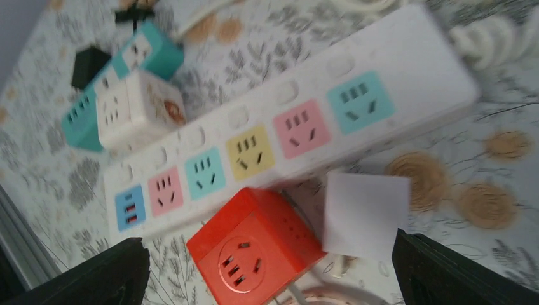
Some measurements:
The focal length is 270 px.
range to the red cube socket = 156 mm.
true length of the white power strip = 296 mm.
the white power strip measured width = 77 mm.
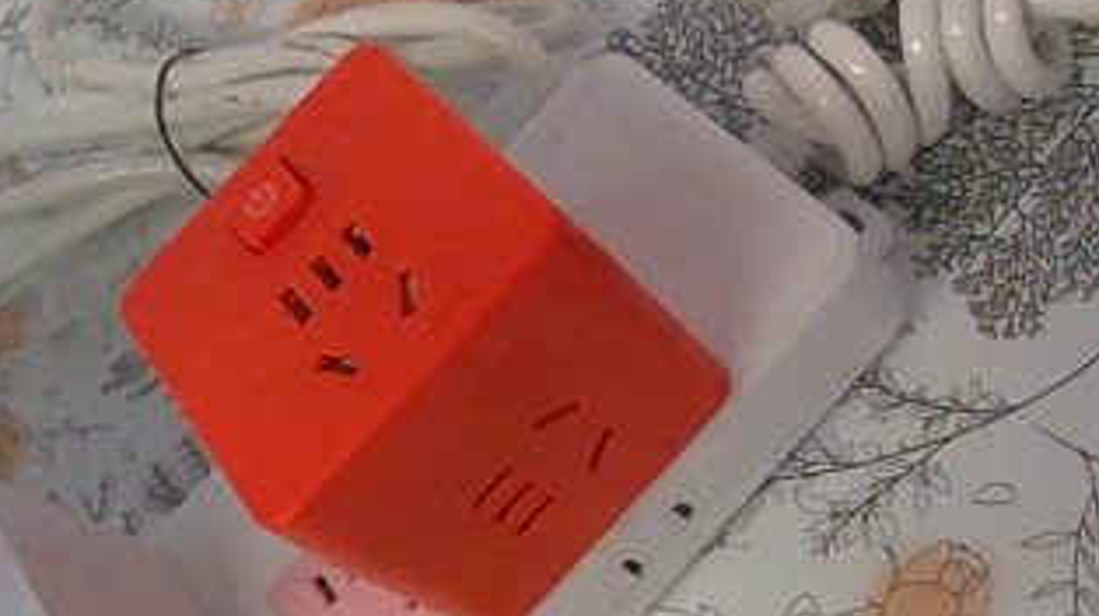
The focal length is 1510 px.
range to the red cube adapter = 204 mm.
true length of the red cube adapter = 81 mm.
the red cube adapter measured width = 58 mm.
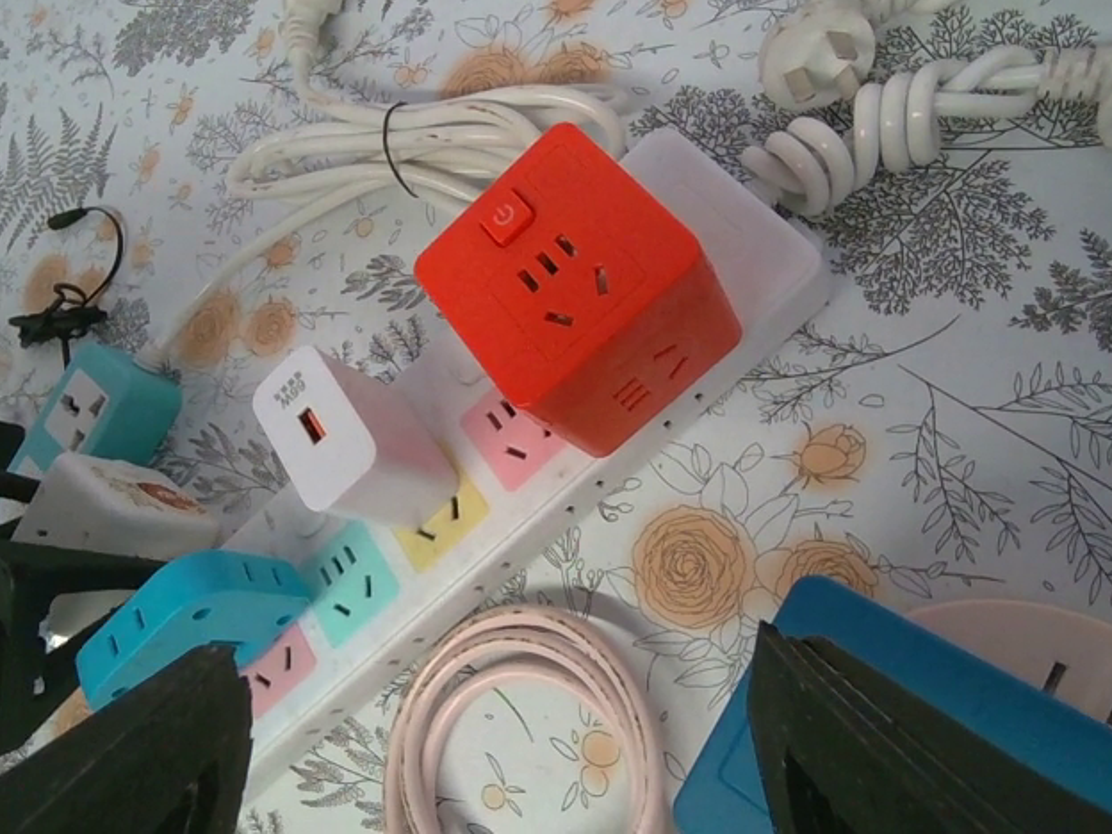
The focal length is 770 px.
range to the red cube adapter at (578,309) = 186 mm.
